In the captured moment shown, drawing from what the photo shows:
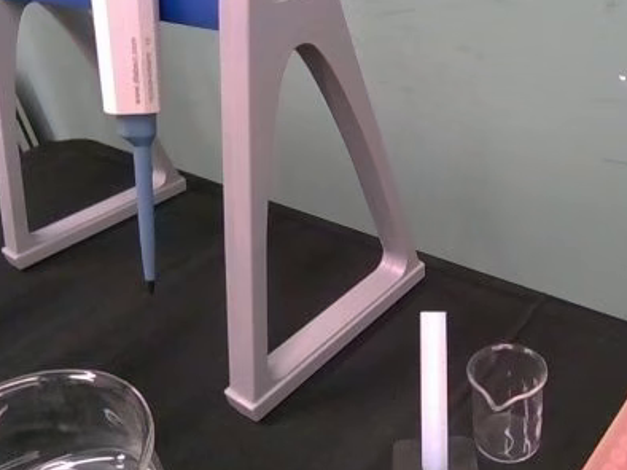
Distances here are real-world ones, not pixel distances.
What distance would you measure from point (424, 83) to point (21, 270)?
0.457 meters

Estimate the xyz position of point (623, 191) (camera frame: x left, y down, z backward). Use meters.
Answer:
(-0.320, -0.045, -0.614)

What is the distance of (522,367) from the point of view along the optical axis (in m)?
0.310

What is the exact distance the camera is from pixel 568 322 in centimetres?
38.7

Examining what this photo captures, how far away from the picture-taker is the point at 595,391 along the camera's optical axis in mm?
338

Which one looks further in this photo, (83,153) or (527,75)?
(83,153)

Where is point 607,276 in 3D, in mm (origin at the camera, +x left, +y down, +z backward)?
(-335, 48, -680)

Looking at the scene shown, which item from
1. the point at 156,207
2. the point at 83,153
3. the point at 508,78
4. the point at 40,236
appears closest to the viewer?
the point at 40,236

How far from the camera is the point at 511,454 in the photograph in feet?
1.013

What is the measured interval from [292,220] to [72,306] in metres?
0.181

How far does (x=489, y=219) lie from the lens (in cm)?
75.9

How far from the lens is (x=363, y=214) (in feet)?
2.980

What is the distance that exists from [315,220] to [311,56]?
22.9cm

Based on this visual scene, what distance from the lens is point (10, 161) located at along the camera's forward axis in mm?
508

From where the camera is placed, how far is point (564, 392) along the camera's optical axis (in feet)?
1.126

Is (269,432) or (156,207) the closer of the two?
(269,432)

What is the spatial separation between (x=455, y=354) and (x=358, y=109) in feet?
0.528

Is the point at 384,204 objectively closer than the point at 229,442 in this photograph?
No

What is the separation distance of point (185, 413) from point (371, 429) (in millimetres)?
112

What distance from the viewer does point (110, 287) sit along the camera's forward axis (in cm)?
50.3

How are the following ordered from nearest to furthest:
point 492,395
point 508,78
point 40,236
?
point 492,395 → point 40,236 → point 508,78

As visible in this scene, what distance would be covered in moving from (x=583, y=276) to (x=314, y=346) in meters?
0.447

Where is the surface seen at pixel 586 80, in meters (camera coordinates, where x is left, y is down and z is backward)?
(-0.267, -0.152, -0.584)
